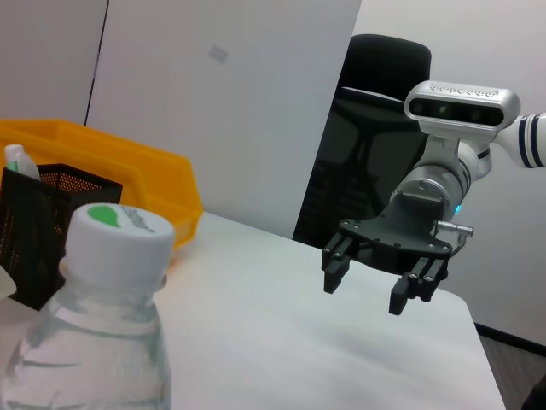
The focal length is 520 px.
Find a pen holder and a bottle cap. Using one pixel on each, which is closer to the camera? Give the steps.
Pen holder: pixel (37, 208), depth ≈ 42.4 cm
Bottle cap: pixel (118, 243), depth ≈ 15.3 cm
Compare the depths: 15.3 < 42.4
Closer: bottle cap
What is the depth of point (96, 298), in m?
0.159
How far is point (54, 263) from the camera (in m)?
0.428
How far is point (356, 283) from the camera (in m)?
0.726
